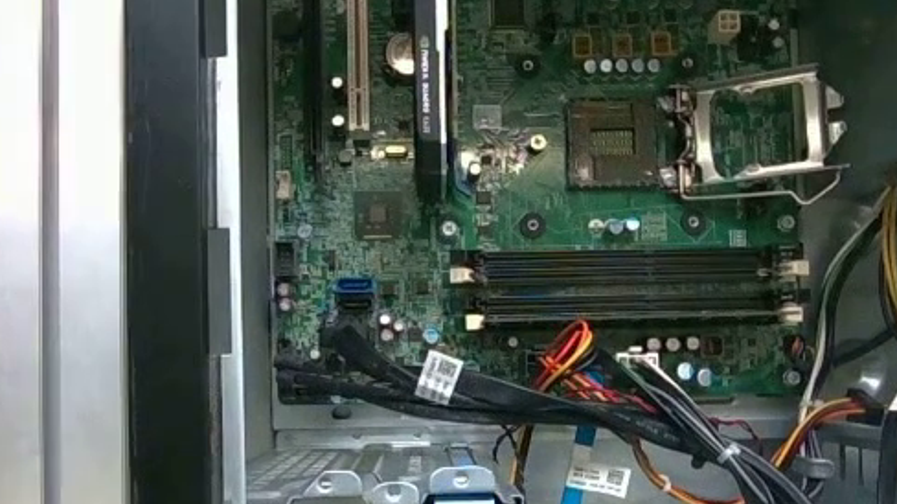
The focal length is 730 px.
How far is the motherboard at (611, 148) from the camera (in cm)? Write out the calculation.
Real size ~ 24.2 cm
Edge pixels: (272, 148), (798, 148)
Size in the image = 798 - 272 = 526 px
Depth = focal length * real size / size in the image = 730 * 24.2 / 526 = 33.6 cm
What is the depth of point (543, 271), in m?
0.330
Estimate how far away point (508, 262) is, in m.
0.331
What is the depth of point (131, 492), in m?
0.178
